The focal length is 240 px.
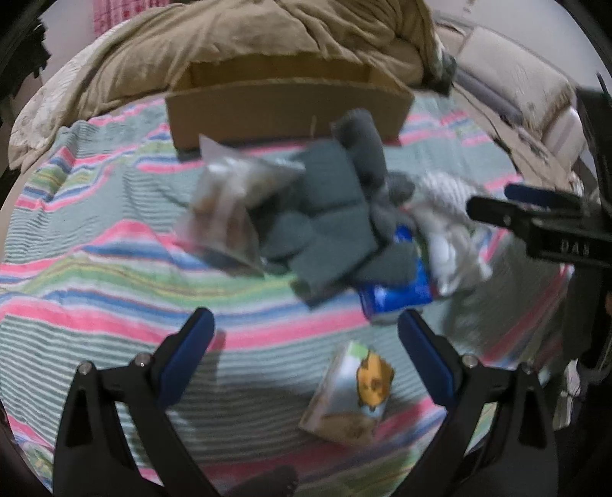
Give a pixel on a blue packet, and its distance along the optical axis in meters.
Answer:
[398,291], 0.156 meters

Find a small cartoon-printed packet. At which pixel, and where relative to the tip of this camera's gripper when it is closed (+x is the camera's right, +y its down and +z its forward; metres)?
[352, 394], offset (0.028, 0.050, -0.017)

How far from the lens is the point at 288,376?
0.130m

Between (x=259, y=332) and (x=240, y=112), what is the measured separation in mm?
185

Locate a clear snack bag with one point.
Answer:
[230, 207]

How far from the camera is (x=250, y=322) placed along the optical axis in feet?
0.476

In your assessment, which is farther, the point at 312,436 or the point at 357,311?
the point at 357,311

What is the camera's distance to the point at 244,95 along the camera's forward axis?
0.168m

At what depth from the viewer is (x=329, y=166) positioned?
15.4 cm

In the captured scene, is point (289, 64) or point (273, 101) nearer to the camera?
point (273, 101)

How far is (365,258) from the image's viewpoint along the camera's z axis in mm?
155

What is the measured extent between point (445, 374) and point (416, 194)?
16.7 cm

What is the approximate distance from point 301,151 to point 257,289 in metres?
0.101

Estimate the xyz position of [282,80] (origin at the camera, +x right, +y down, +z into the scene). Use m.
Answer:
(-0.019, -0.142, 0.163)

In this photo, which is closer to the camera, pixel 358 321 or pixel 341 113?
pixel 358 321

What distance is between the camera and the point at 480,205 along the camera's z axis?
12.7cm

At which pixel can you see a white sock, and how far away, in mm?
(448, 229), 171 mm

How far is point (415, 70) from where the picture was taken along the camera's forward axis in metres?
0.478

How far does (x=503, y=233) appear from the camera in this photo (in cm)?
18.4

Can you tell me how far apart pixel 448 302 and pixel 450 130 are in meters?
0.362

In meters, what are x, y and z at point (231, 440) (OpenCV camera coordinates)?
(-0.041, 0.109, 0.094)

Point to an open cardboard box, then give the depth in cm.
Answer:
(287, 111), 19.3 cm
